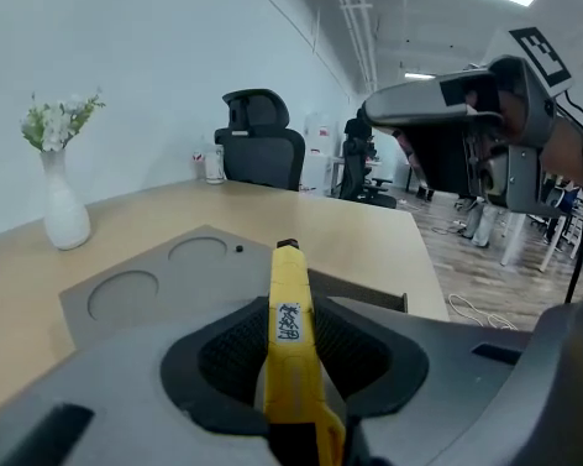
how far the surface at [278, 125] from the surface at [174, 289]
Round it.
Measured in 3D, the distance from the surface at [278, 125] to the surface at [174, 289] is 26 inches.
how far the surface at [269, 76] from the surface at [430, 94]
Round it.
Measured in 3D, the distance from the surface at [269, 76] to the surface at [430, 94] is 59 inches.
how far the surface at [368, 111] from the surface at [178, 291]
Round it.
Measured in 3D, the distance from the surface at [368, 111] to the surface at [178, 291] is 9 inches.
Which has the larger distance to the camera, the surface at [430, 94] or the surface at [368, 111]?
Of the pair the surface at [430, 94] and the surface at [368, 111], the one farther out is the surface at [368, 111].
Which of the surface at [242, 46] and the surface at [278, 125] is at the greater distance from the camera?
Between the surface at [242, 46] and the surface at [278, 125], the one lying at greater depth is the surface at [242, 46].
checking depth order, the surface at [174, 289] or the surface at [269, 76] nearer the camera?
Of the surface at [174, 289] and the surface at [269, 76], the camera is closer to the surface at [174, 289].
